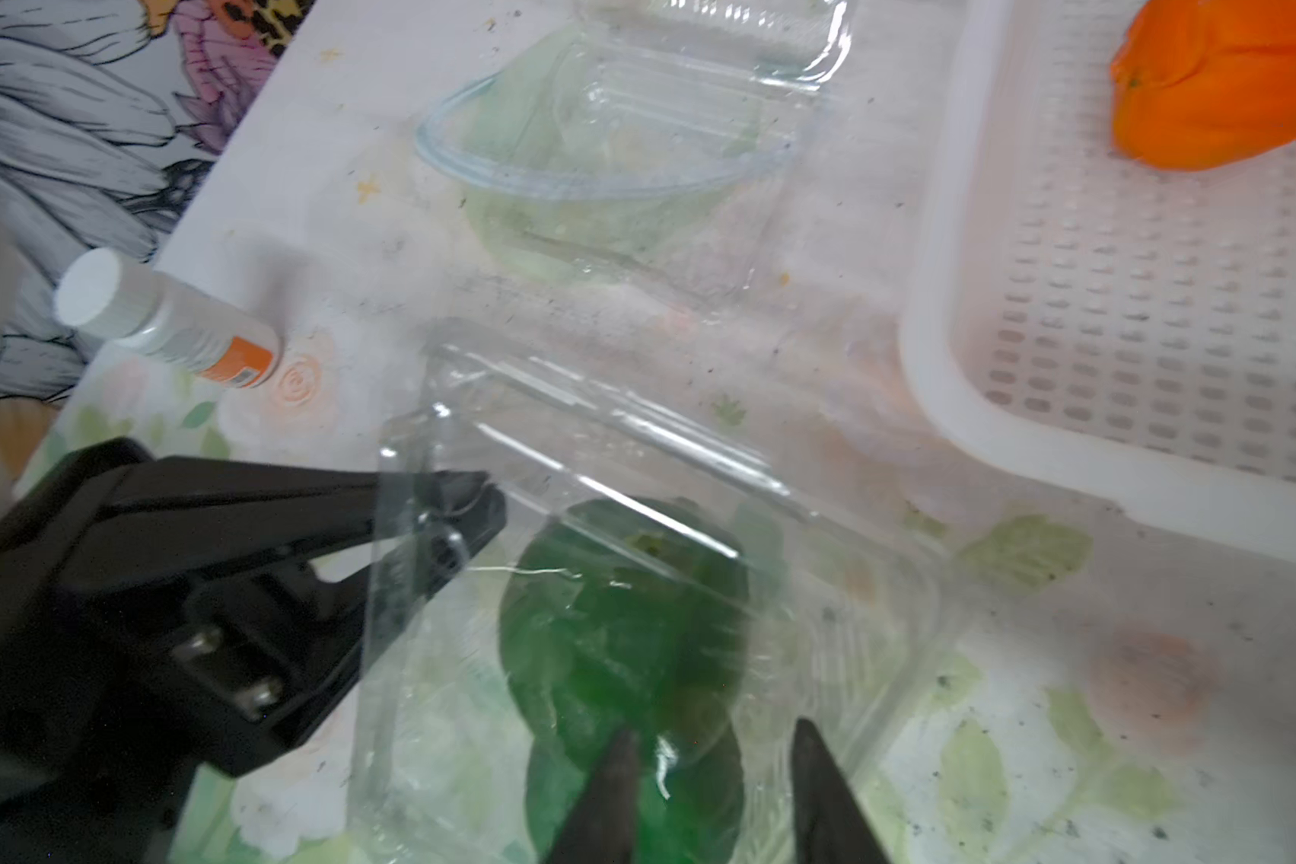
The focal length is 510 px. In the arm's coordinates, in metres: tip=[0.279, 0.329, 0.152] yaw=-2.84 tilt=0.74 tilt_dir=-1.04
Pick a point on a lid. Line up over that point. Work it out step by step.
Lid: pixel (106, 296)
Where the gripper would land: (775, 655)
Gap right in the picture ≈ -0.311 m
Gap up in the picture ≈ 0.151 m
Picture right, in the arm's axes = (cos(yaw), sin(yaw)) = (cos(-2.84), sin(-2.84)) = (-0.955, -0.297)
Picture up, in the arm's axes = (-sin(yaw), cos(yaw)) = (0.297, -0.955)
Move = gap right × picture right + gap up × picture up = -0.311 × (-0.955, -0.297) + 0.151 × (0.297, -0.955) = (0.342, -0.052) m
New position = tip + move = (0.279, 0.329) + (0.342, -0.052) = (0.621, 0.277) m
Length of the move = √(0.342² + (-0.052)²) = 0.346 m
Already lined up (within 0.02 m)? 0.346 ≥ 0.02, so no
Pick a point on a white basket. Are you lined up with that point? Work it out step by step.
White basket: pixel (1212, 319)
Where the gripper would land: (775, 655)
Gap right in the picture ≈ 0.191 m
Gap up in the picture ≈ 0.134 m
Picture right, in the arm's axes = (cos(yaw), sin(yaw)) = (cos(-2.84), sin(-2.84)) = (-0.955, -0.297)
Picture up, in the arm's axes = (-sin(yaw), cos(yaw)) = (0.297, -0.955)
Move = gap right × picture right + gap up × picture up = 0.191 × (-0.955, -0.297) + 0.134 × (0.297, -0.955) = (-0.143, -0.185) m
New position = tip + move = (0.279, 0.329) + (-0.143, -0.185) = (0.136, 0.144) m
Length of the move = √((-0.143)² + (-0.185)²) = 0.234 m
Lined up (within 0.02 m)? 0.234 ≥ 0.02, so no
